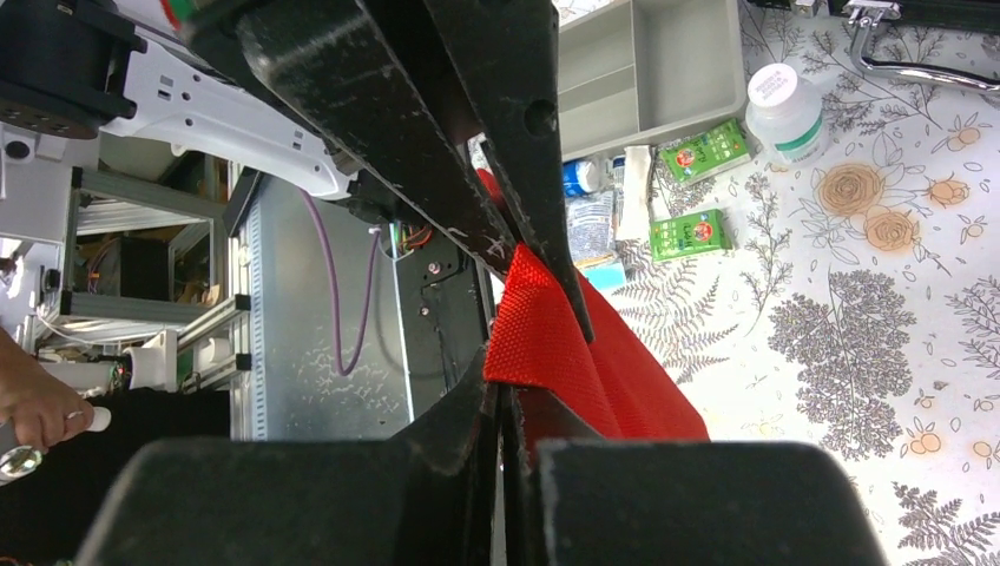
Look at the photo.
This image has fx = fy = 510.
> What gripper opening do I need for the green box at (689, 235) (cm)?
3.2 centimetres.
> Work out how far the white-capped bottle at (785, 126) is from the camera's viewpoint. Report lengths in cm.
33.5 centimetres.
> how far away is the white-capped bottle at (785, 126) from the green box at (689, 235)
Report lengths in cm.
11.1 centimetres.
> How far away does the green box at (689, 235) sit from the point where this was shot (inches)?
16.5 inches.
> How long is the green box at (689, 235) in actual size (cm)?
5.9 centimetres.
